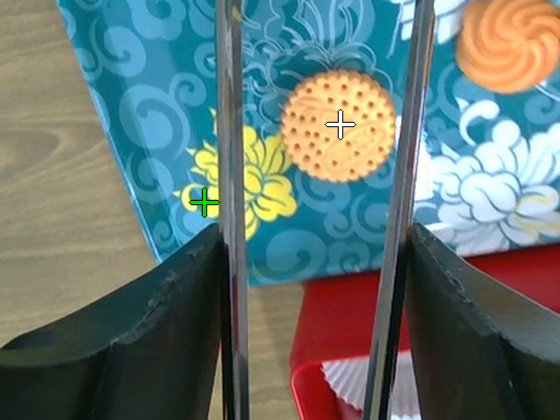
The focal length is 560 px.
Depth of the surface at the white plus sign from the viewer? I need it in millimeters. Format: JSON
{"value_mm": 224}

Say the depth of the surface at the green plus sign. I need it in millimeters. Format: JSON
{"value_mm": 264}

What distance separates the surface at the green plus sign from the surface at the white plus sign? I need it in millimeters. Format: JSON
{"value_mm": 79}

